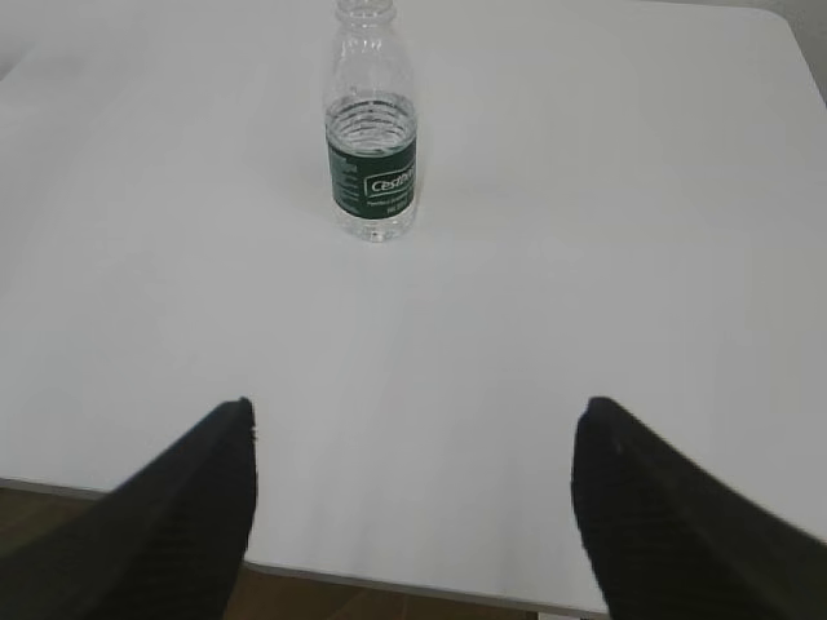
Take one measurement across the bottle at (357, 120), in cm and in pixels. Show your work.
Actual size ≈ 5.6 cm
Edge pixels: (326, 120), (416, 120)
Size in pixels = 416 - 326 = 90 px
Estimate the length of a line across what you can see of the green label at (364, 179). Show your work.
Actual size ≈ 5.4 cm
Edge pixels: (333, 180), (414, 179)
Size in pixels = sqrt((414 - 333)^2 + (180 - 179)^2) = 81 px
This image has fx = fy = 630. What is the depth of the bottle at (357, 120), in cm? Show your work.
Distance from the camera = focal length * actual size / size in pixels = 630 * 5.6 / 90 = 39.2 cm
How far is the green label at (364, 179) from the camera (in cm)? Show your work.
Distance from the camera = focal length * actual size / size in pixels = 630 * 5.4 / 81 = 42.0 cm
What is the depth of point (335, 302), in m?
0.42
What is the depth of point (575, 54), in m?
0.60
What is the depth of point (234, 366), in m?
0.39
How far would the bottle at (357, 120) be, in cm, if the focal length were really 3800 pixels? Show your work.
Distance from the camera = focal length * actual size / size in pixels = 3800 * 5.6 / 90 = 236.4 cm
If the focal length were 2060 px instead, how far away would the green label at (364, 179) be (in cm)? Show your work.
Distance from the camera = focal length * actual size / size in pixels = 2060 * 5.4 / 81 = 137.3 cm
